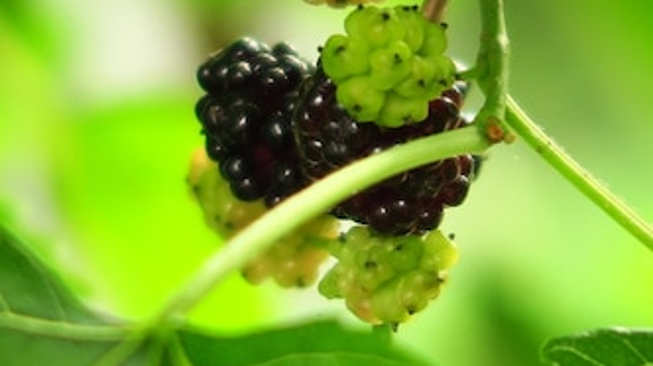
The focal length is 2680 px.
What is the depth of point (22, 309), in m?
0.230
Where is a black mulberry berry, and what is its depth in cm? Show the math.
Position in the image: (252, 119)
Endpoints: (244, 40), (268, 205)
Size in pixels = √((268 − 244)² + (205 − 40)²) = 167 px
Real size ≈ 1.5 cm
Depth = focal length × real size ÷ size in pixels = 2680 × 1.5 ÷ 167 = 24.1 cm
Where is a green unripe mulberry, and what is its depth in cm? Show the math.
Position in the image: (388, 274)
Endpoints: (319, 286), (457, 258)
Size in pixels = √((457 − 319)² + (286 − 258)²) = 141 px
Real size ≈ 1.2 cm
Depth = focal length × real size ÷ size in pixels = 2680 × 1.2 ÷ 141 = 22.8 cm
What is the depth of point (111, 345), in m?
0.232
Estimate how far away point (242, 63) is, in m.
0.238
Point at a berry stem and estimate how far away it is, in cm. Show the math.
Position in the image: (317, 207)
Endpoints: (156, 317), (474, 124)
Size in pixels = √((474 − 156)² + (317 − 124)²) = 372 px
Real size ≈ 3.0 cm
Depth = focal length × real size ÷ size in pixels = 2680 × 3.0 ÷ 372 = 21.6 cm
